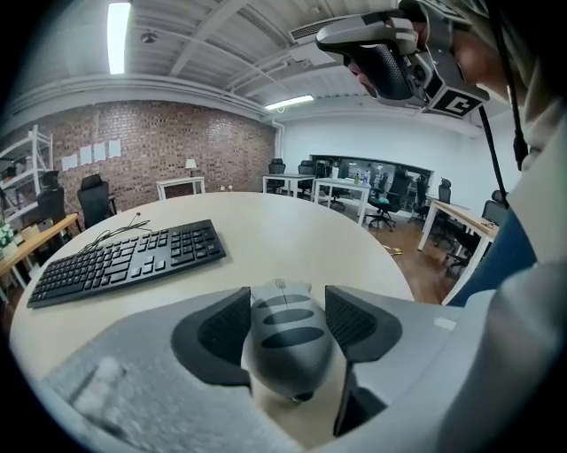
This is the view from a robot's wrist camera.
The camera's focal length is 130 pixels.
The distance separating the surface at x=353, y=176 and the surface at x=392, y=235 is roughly 2224 millimeters.
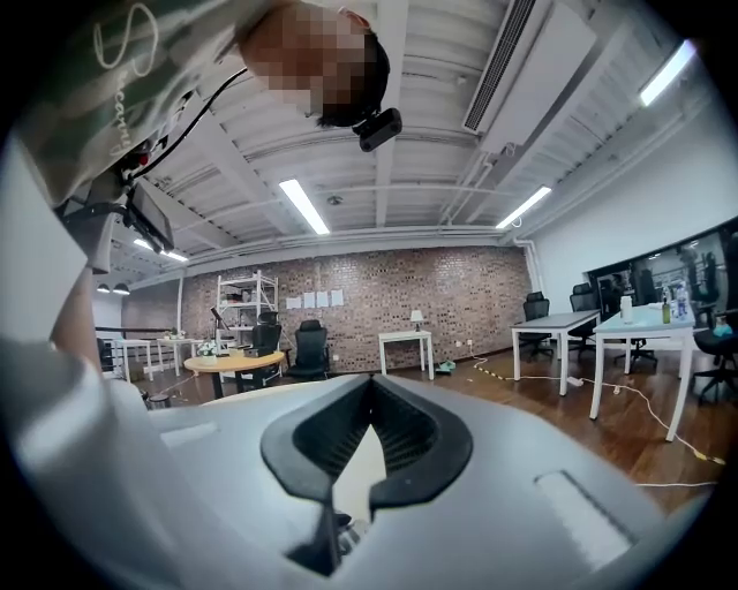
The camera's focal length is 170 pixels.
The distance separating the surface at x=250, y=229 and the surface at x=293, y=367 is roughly 2819 millimeters.
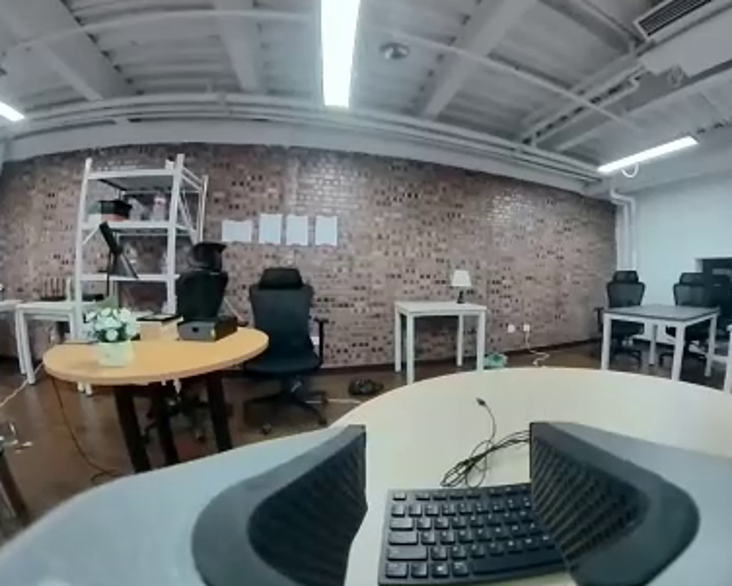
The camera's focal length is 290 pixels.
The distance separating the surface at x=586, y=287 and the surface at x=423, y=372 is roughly 2897 millimeters.
